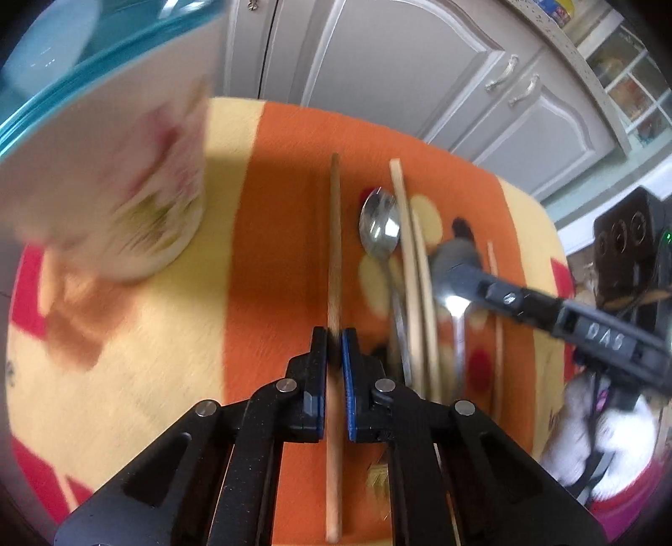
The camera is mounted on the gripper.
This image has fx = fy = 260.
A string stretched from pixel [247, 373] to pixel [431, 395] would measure 10.8 centimeters.
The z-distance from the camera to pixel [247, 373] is 11.8 centimeters.
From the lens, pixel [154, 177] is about 6.2 centimeters away.
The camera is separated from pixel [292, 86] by 39.6 centimeters.
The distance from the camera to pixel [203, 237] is 13.3 centimeters.
